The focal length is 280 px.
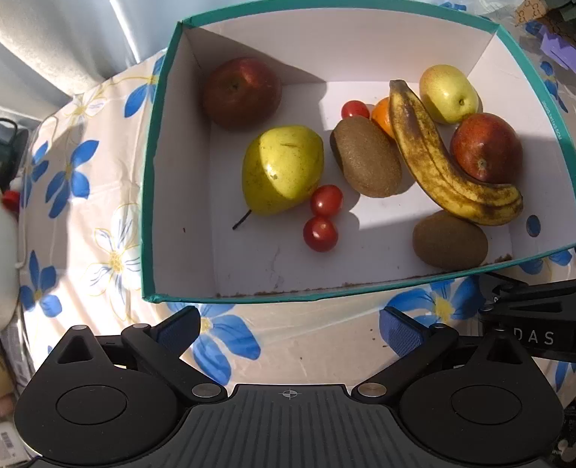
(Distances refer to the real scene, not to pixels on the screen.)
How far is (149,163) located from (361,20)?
195 mm

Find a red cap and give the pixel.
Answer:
[11, 201]

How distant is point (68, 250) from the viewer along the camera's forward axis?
9.56 inches

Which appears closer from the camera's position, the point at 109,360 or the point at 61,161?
the point at 109,360

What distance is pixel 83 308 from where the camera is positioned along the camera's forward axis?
0.748 feet

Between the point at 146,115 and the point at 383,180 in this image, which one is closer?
the point at 383,180

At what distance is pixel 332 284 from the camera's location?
0.217 meters

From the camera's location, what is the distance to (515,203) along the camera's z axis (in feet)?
0.528

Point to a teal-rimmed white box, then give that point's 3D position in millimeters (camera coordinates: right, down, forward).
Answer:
[153, 181], at (-72, -29, 137)

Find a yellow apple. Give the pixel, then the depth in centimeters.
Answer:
(447, 92), 19.2 centimeters

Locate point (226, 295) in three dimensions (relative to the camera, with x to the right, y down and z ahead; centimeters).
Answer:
(-5.0, 5.0, 22.0)

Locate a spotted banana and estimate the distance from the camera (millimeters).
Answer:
(434,158), 179 millimeters

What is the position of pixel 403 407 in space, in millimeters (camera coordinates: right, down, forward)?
(26, 39, 50)

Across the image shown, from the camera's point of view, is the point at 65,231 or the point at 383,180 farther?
the point at 65,231

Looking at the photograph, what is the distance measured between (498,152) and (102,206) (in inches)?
14.62

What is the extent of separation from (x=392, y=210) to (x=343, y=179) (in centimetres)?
4.9

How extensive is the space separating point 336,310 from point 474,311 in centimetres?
12.8

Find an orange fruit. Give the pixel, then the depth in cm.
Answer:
(382, 113), 21.1 cm

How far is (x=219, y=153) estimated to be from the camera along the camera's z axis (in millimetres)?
246

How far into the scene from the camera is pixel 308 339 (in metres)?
0.210

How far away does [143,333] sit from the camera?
3.37 inches

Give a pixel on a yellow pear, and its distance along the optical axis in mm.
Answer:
[282,167], 180 mm

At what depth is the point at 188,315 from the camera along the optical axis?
0.122 m
